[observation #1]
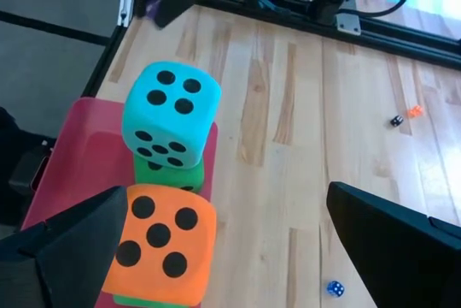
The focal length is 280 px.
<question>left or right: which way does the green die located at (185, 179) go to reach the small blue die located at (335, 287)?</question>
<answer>Right.</answer>
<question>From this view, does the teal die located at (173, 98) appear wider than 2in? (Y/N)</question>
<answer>Y.</answer>
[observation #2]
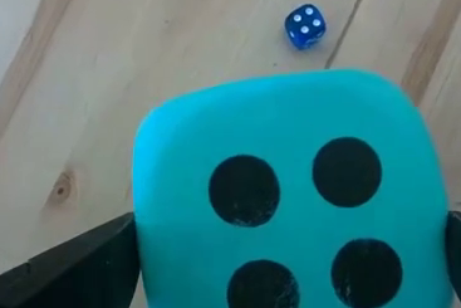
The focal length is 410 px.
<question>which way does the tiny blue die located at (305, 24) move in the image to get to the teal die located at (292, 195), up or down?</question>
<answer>Down.</answer>
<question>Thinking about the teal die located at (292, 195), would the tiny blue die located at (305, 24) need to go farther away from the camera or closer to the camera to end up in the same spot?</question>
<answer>Closer.</answer>
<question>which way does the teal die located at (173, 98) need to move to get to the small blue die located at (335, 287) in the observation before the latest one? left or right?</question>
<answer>Right.</answer>
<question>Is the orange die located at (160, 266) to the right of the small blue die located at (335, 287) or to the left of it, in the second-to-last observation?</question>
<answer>Left.</answer>
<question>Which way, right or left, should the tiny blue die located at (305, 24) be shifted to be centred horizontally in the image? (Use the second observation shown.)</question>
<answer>Left.</answer>
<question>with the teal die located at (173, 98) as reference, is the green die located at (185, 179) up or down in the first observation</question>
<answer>Down.</answer>
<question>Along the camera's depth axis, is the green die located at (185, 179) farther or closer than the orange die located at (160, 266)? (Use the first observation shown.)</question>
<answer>Farther.</answer>
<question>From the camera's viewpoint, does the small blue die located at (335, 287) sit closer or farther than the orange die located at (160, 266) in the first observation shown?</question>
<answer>Farther.</answer>
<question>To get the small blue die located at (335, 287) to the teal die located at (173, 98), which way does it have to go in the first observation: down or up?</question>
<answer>Up.</answer>
